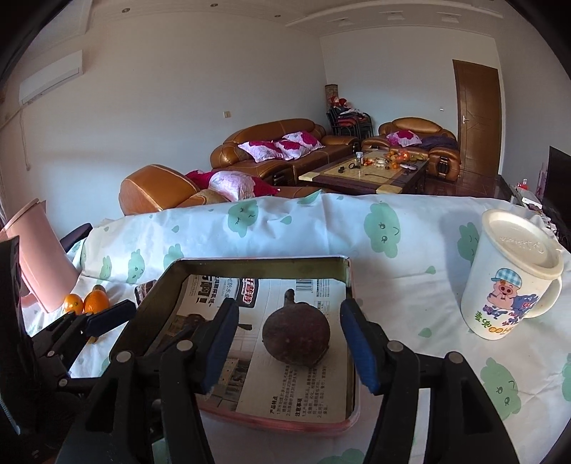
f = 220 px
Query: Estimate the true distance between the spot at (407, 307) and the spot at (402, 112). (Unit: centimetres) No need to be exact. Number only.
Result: 423
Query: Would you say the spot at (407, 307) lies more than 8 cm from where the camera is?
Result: yes
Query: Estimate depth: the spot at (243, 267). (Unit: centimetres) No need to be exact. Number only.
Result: 23
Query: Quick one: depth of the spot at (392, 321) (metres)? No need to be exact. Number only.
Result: 0.18
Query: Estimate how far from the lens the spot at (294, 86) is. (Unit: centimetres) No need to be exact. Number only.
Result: 302
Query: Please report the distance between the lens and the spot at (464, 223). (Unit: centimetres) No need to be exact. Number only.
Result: 21
